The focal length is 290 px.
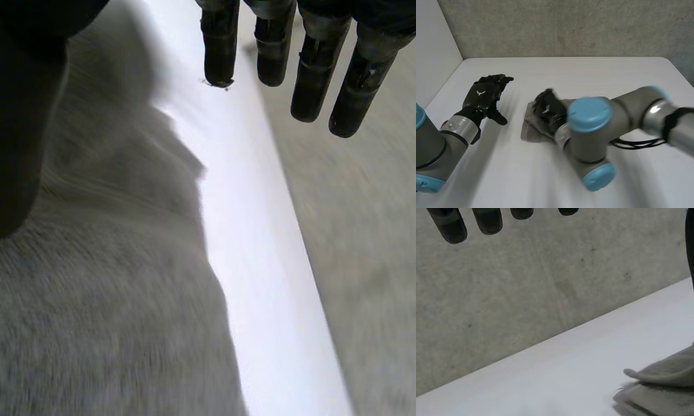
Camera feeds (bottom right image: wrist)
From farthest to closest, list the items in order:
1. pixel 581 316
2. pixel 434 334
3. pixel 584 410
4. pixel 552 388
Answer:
pixel 581 316, pixel 434 334, pixel 552 388, pixel 584 410

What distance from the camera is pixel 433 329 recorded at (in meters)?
0.589

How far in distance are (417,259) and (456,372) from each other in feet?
0.782

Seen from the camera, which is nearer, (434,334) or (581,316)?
(434,334)

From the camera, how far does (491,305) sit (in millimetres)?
626

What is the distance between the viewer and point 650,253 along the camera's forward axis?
2.498 feet

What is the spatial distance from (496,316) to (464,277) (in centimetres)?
10.5

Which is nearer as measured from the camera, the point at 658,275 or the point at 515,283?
the point at 515,283

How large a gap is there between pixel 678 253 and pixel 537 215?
0.416 meters

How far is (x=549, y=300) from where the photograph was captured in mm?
670

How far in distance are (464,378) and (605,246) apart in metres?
0.452

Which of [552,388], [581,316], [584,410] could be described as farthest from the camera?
[581,316]

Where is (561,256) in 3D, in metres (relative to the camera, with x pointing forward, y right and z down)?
(0.678, 0.016, -0.131)

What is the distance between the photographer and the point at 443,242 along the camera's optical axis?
23.33 inches

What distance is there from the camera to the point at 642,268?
752mm

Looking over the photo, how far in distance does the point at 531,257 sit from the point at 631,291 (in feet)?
0.913

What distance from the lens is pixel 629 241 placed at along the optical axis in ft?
2.435

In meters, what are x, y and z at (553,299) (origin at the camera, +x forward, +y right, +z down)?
(0.674, -0.003, -0.029)

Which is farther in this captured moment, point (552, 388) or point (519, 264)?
point (519, 264)

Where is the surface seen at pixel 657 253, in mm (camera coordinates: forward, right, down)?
(768, 281, -162)

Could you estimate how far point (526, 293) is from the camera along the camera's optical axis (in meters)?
0.652

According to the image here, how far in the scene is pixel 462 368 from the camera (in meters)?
0.609

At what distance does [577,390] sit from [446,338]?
1.022 feet
